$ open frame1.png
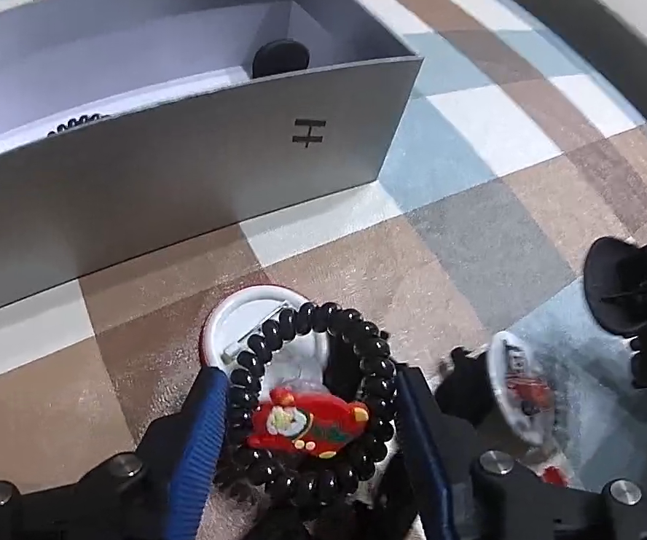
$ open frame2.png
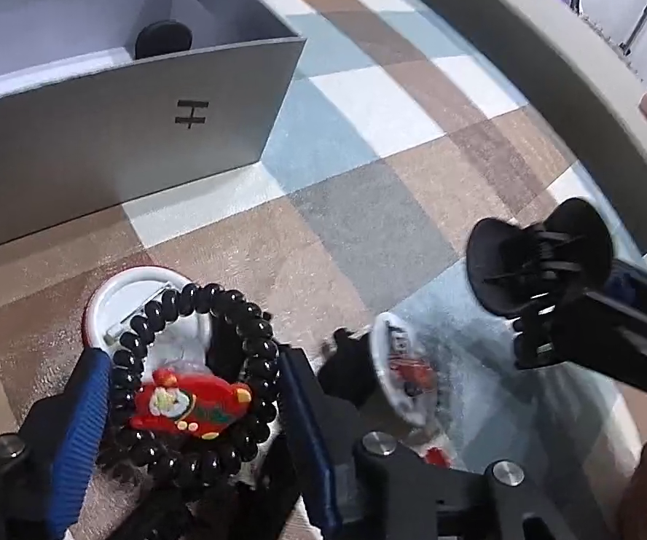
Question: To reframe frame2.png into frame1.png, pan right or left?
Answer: left

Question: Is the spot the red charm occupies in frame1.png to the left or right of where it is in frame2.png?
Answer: right

